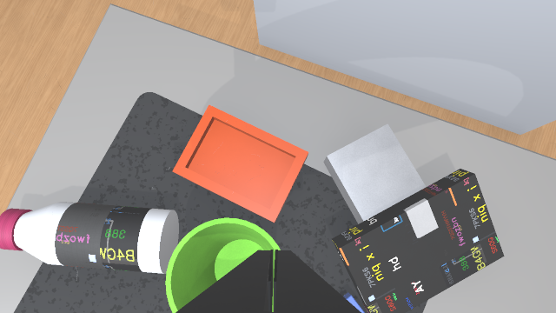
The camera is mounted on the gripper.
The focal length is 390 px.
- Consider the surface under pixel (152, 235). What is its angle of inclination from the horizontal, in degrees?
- 11 degrees.
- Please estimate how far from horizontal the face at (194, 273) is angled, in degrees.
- 83 degrees.
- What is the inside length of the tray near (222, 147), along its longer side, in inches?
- 2.9 in.
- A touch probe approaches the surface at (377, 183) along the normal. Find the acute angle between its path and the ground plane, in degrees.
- 90 degrees.
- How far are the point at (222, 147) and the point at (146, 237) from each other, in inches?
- 3.6 in.
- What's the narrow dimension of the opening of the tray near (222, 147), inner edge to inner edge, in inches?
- 1.8 in.
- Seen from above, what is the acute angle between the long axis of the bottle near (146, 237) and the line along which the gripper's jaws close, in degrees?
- 4 degrees.
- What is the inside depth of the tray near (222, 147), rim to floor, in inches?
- 0.3 in.
